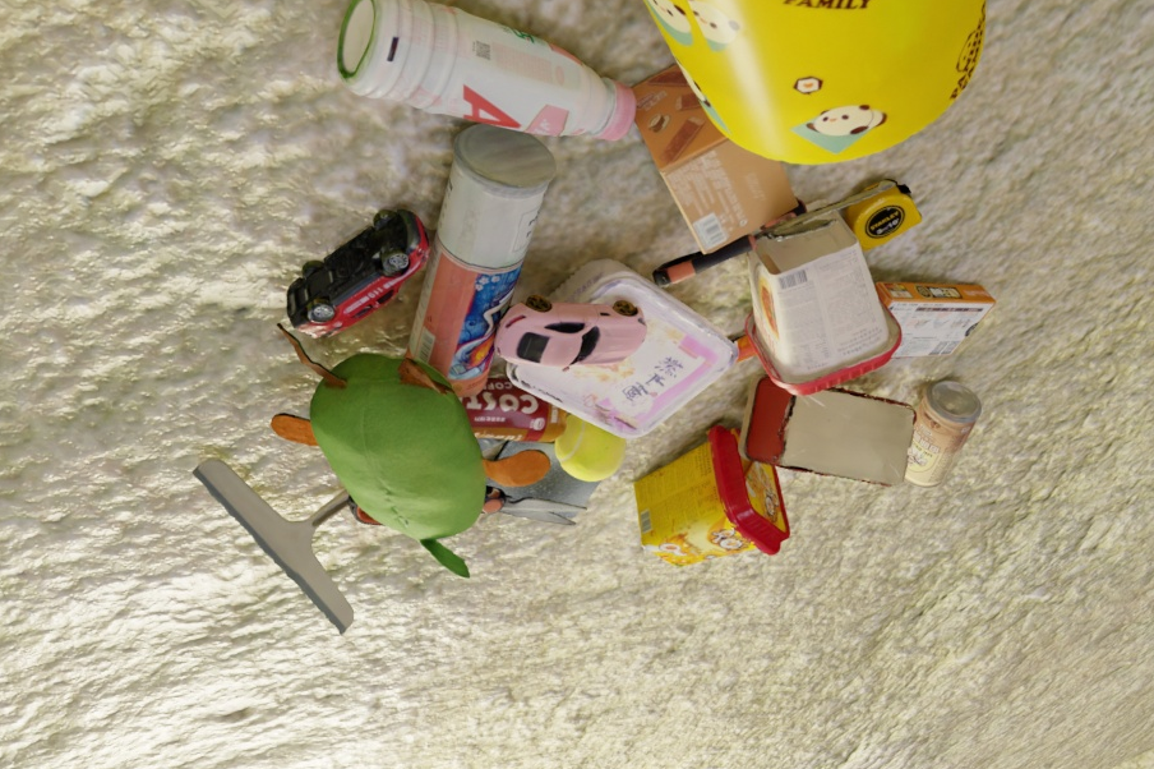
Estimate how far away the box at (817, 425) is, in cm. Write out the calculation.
Edges: (745, 416), (910, 444)
Physical size parallel to the image plane ≈ 16.0 cm
Apparent size = √((910 - 745)² + (444 - 416)²) = 167 px
Focal length ≈ 1170 px
Distance from the camera = focal length · physical size / apparent size = 1170 · 16.0 / 167 = 112.1 cm
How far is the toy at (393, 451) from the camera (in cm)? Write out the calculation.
Edges: (294, 351), (499, 506)
Physical size parallel to the image plane ≈ 19.2 cm
Apparent size = √((499 - 294)² + (506 - 351)²) = 257 px
Distance from the camera = focal length · physical size / apparent size = 1170 · 19.2 / 257 = 87.4 cm
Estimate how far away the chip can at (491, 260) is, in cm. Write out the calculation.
Edges: (517, 130), (458, 393)
Physical size parallel to the image plane ≈ 19.7 cm
Apparent size = √((517 - 458)² + (393 - 130)²) = 270 px
Distance from the camera = focal length · physical size / apparent size = 1170 · 19.7 / 270 = 85.4 cm
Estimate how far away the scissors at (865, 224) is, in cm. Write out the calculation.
Edges: (658, 286), (910, 193)
Physical size parallel to the image plane ≈ 19.6 cm
Apparent size = √((910 - 658)² + (286 - 193)²) = 269 px
Distance from the camera = focal length · physical size / apparent size = 1170 · 19.6 / 269 = 85.2 cm
